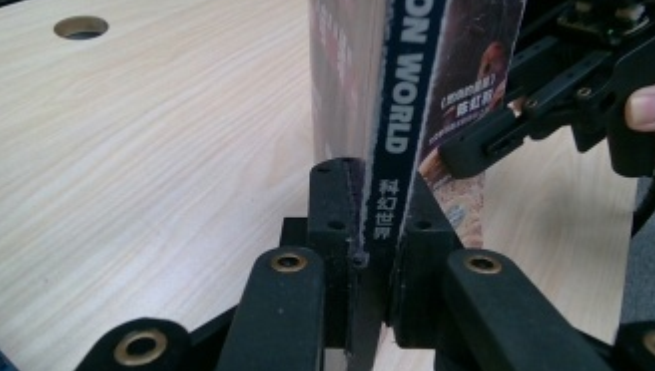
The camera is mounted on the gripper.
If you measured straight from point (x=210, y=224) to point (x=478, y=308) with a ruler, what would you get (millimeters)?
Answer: About 245mm, straight-line.
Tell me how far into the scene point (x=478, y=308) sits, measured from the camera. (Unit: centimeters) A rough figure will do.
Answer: About 6cm.
